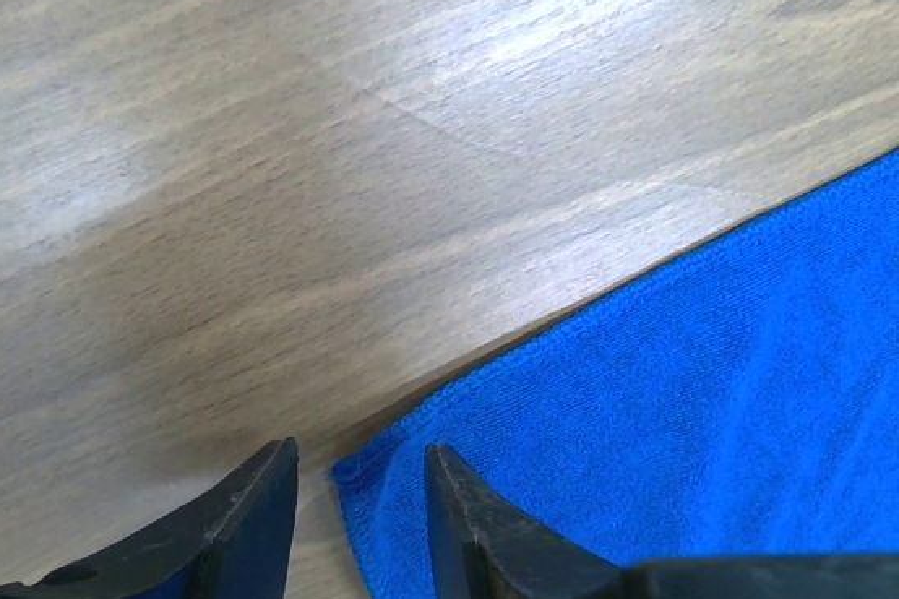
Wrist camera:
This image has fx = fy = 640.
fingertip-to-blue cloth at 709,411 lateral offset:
Right 0.105 m.
